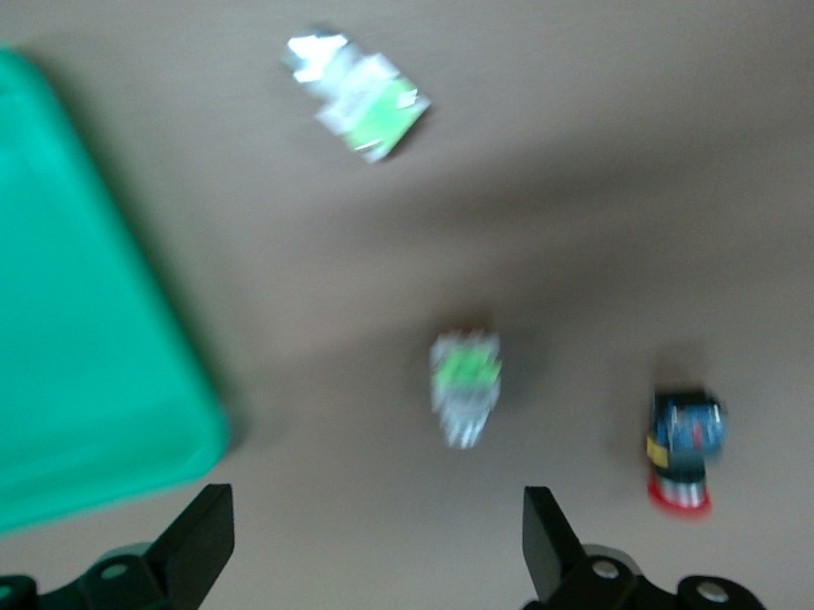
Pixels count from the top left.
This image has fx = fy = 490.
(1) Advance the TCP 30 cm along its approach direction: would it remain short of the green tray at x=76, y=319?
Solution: No
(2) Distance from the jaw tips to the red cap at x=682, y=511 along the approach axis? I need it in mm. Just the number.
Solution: 161
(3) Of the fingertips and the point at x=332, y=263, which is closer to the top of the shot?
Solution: The point at x=332, y=263
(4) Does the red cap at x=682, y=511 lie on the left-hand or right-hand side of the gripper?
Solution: right
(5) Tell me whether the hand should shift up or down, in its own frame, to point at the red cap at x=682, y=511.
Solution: down
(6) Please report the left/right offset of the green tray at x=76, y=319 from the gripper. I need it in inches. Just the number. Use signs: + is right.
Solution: -8.0
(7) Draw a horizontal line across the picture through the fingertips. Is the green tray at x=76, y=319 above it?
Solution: Yes
